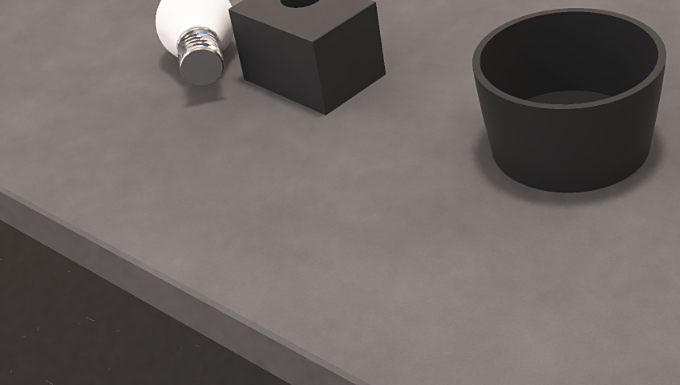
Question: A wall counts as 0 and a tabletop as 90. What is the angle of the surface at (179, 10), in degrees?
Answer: 56°

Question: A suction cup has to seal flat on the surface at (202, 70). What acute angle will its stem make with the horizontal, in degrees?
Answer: 0°

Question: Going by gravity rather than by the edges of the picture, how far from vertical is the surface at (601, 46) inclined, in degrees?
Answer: 6°

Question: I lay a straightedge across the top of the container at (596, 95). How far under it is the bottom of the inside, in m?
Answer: 0.045 meters

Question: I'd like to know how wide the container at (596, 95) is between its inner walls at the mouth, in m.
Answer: 0.084 meters

